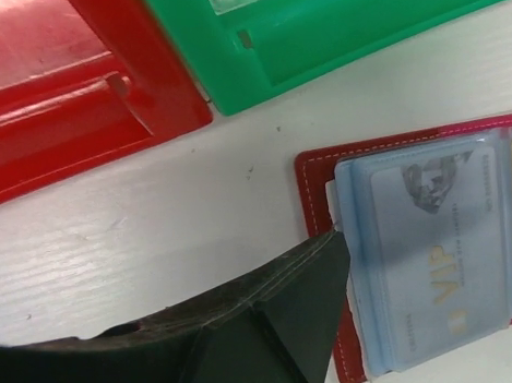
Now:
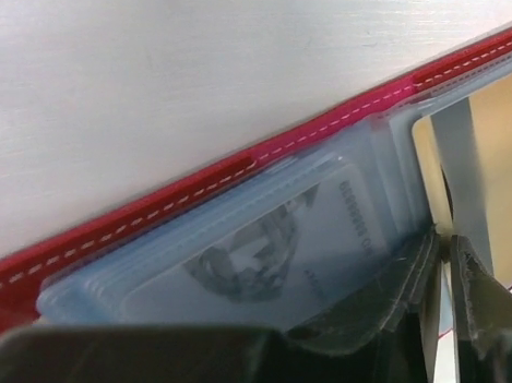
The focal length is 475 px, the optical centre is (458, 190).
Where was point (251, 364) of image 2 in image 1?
on the gripper
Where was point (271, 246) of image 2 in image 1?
moved
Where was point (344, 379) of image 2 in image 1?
on the gripper
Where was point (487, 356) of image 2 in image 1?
on the gripper
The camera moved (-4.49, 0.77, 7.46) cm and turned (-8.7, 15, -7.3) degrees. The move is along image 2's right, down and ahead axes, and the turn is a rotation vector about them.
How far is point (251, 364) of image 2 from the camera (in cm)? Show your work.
Same point in image 1: it moves with the camera, so can't triangulate
Depth by eye ~ 3.1 cm
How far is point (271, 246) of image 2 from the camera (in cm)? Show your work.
Same point in image 1: it moved, so can't triangulate
Depth by eye ~ 11.1 cm
